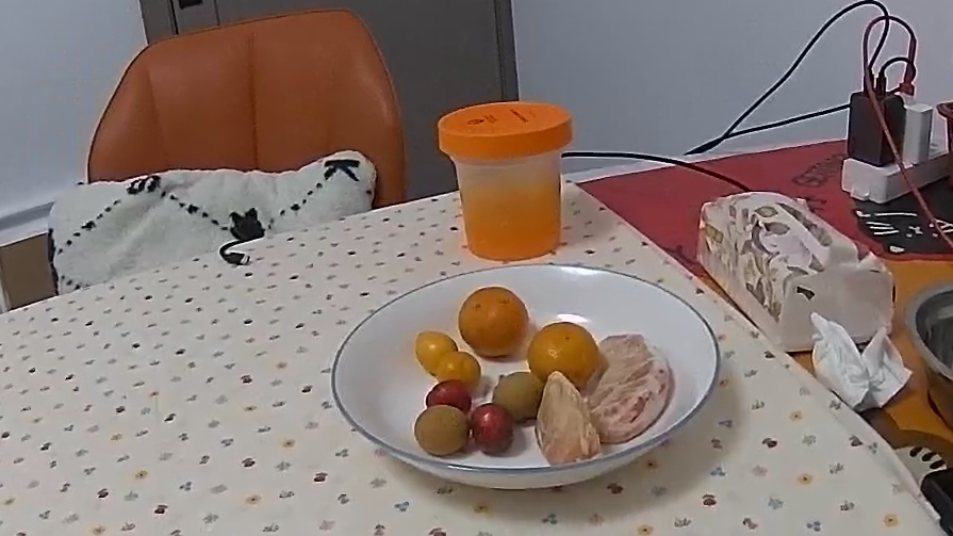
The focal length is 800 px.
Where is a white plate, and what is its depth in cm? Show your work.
Pixel: (382, 388)
Edges: (332, 383), (716, 370)
Size in the image = √((716 - 332)² + (383 - 370)²) = 384 px
Actual size ≈ 20.0 cm
Distance = focal length × actual size / size in the image = 800 × 20.0 / 384 = 41.7 cm
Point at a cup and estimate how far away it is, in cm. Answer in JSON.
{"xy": [507, 148], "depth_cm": 55.4}
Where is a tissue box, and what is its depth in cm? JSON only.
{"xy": [767, 248], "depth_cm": 46.7}
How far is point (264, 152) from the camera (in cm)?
109.0
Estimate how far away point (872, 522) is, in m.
0.336
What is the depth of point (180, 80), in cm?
104.4
